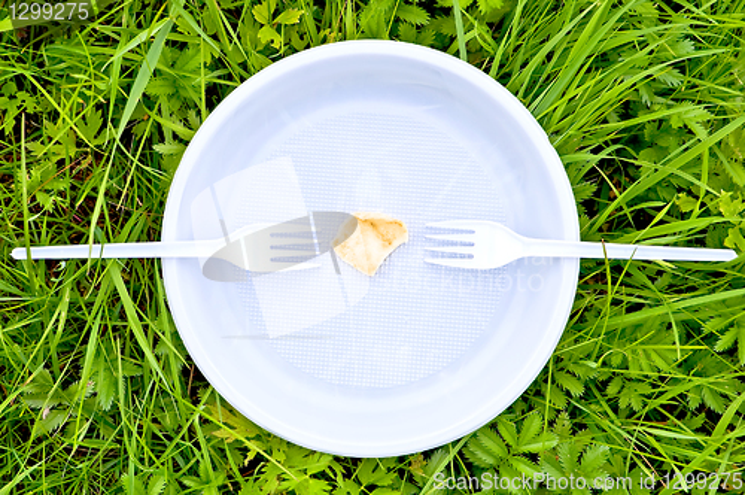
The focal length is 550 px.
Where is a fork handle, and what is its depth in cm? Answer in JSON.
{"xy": [122, 251], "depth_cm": 27.9}
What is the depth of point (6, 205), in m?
0.322
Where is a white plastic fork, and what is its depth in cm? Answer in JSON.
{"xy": [517, 248], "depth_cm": 28.4}
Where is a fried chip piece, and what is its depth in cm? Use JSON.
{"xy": [370, 240], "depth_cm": 28.7}
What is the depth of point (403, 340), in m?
0.298
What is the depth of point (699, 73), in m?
0.319
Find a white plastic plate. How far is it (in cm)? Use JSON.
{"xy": [410, 306], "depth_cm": 29.7}
